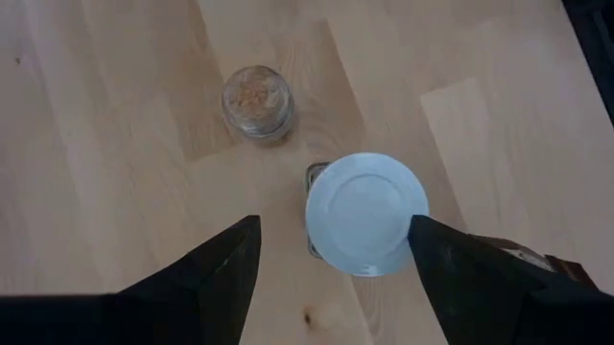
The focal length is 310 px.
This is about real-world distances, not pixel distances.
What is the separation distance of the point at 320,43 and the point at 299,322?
0.197 meters

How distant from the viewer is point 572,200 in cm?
20.9

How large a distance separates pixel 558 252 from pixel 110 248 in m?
0.313

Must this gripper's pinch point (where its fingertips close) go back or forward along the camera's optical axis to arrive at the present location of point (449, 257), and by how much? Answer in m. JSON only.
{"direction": "back", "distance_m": 0.028}

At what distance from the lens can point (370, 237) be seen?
108 mm

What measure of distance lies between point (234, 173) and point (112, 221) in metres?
0.096

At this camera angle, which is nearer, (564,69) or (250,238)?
(250,238)

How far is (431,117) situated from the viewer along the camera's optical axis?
21.6cm

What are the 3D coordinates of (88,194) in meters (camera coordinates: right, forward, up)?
(-0.161, 0.225, -0.013)

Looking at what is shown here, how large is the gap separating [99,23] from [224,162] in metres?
0.143

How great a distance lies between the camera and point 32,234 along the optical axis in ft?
0.741

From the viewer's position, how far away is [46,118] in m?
0.229

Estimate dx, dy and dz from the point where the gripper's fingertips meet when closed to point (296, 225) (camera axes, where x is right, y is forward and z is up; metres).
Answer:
(-0.019, 0.107, -0.016)

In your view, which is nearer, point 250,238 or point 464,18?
point 250,238

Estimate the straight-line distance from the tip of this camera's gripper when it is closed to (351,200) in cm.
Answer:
1.1

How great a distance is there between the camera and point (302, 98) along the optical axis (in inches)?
8.69

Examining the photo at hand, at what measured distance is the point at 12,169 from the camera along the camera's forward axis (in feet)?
0.751

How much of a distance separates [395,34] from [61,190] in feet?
0.879

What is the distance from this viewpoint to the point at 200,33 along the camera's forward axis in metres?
0.227

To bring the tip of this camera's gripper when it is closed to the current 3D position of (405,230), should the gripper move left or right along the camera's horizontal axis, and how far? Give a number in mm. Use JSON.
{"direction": "right", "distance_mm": 23}

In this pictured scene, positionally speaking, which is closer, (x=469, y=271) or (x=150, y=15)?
(x=469, y=271)

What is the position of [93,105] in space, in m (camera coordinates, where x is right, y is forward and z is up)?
(-0.160, 0.228, 0.052)

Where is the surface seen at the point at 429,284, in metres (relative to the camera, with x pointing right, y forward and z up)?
(0.036, 0.094, -0.033)

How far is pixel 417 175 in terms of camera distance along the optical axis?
214 mm
